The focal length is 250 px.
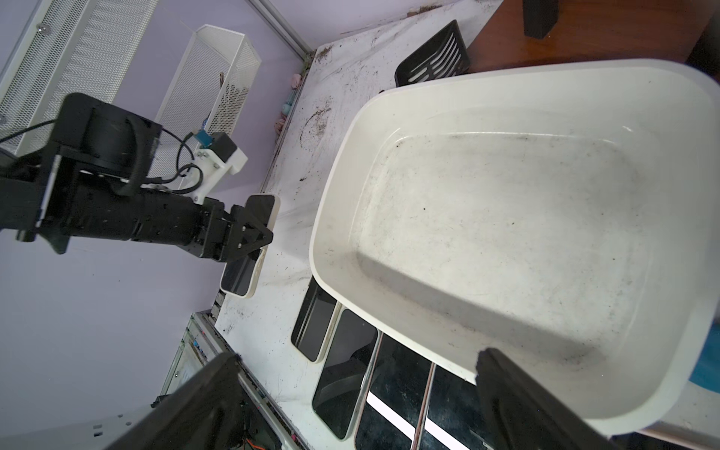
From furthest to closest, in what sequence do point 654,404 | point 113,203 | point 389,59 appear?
point 389,59
point 113,203
point 654,404

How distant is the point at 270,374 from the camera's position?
1.495 feet

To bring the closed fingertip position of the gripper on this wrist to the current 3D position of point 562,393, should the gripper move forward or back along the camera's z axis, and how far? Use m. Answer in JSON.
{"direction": "forward", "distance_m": 0.114}

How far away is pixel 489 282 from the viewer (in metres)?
0.29

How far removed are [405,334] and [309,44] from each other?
0.75 meters

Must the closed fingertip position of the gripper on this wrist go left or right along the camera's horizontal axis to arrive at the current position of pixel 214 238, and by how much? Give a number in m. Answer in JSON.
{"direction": "left", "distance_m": 0.172}

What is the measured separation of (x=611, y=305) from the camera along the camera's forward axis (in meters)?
0.23

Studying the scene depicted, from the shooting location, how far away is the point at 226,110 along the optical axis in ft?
1.61

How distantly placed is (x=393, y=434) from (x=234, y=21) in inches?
31.53

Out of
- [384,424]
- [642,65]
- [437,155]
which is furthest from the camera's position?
[437,155]

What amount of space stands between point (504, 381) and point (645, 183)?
292 mm

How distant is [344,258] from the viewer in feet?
1.32

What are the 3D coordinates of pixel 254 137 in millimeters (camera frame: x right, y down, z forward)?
(-277, -212, 687)

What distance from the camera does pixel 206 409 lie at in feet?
0.26

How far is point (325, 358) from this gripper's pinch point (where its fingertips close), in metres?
0.34

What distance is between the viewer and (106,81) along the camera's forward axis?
14.48 inches

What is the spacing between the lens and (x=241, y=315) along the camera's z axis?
1.807 feet

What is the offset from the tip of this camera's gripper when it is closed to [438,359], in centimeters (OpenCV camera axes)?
(7.6, 6.9, 13.8)

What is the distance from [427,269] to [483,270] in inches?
2.71

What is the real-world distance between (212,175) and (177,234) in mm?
82

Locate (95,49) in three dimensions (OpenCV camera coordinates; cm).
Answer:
(-36.8, -22.6, 35.5)

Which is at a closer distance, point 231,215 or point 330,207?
point 231,215

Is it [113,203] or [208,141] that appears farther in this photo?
[208,141]

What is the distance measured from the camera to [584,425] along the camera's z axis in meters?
0.06

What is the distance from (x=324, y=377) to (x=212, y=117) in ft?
1.50

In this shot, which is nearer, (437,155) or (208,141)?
(208,141)

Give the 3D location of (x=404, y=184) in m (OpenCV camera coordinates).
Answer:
(0.076, -0.054, 0.400)
